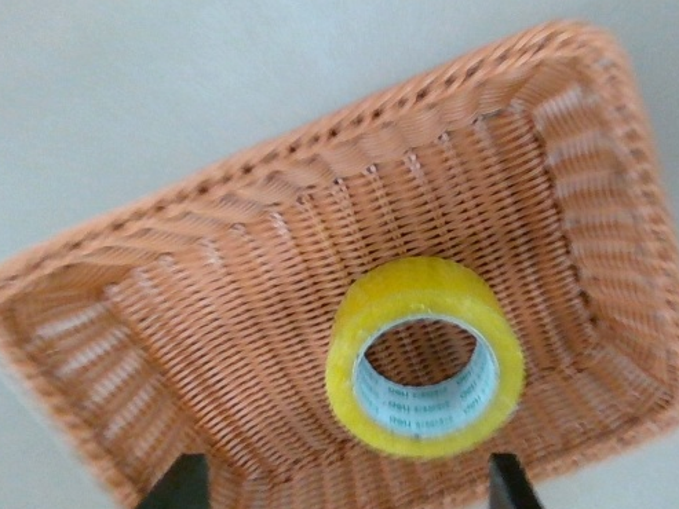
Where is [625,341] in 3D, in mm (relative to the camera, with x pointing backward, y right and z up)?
(-319, 180, -55)

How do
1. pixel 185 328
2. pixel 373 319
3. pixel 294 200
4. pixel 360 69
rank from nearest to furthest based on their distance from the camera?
pixel 373 319
pixel 360 69
pixel 294 200
pixel 185 328

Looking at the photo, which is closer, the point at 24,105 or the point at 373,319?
the point at 373,319

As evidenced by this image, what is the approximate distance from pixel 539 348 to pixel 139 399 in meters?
0.26

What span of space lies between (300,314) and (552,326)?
164 millimetres

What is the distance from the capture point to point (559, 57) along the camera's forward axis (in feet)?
0.78

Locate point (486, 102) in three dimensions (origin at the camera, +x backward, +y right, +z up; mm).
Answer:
(-282, 79, 81)

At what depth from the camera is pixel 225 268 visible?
335 millimetres

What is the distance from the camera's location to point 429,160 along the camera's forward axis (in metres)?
0.31

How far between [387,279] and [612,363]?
159 mm

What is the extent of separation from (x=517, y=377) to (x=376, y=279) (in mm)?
96

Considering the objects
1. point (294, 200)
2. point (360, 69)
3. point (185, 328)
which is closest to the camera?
point (360, 69)

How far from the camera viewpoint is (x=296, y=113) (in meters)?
0.31

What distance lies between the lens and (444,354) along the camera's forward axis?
34.9 cm

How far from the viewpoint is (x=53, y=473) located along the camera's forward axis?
1.294ft

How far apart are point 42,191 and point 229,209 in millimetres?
119

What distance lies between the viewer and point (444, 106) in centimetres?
26.8

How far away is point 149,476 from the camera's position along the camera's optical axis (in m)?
0.33

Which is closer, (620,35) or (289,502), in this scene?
(620,35)

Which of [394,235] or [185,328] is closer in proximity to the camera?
[394,235]

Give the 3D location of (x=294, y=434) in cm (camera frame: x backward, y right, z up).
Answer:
(-37.3, -3.1, -12.6)

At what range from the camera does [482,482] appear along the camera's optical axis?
0.31 m

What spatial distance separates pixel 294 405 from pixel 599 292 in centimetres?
21.3
